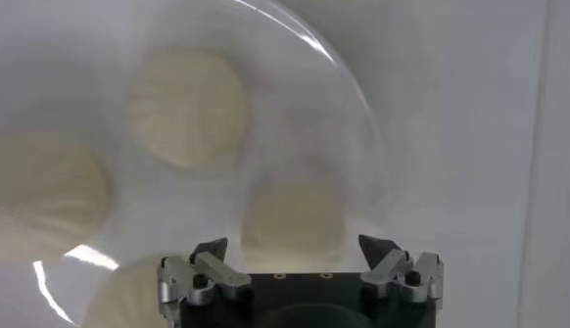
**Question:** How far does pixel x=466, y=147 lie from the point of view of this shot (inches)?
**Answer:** 11.7

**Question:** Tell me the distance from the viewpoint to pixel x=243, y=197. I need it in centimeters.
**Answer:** 24.2

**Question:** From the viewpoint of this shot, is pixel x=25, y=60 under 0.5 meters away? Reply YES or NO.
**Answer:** YES

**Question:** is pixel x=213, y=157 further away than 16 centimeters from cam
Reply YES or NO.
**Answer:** YES

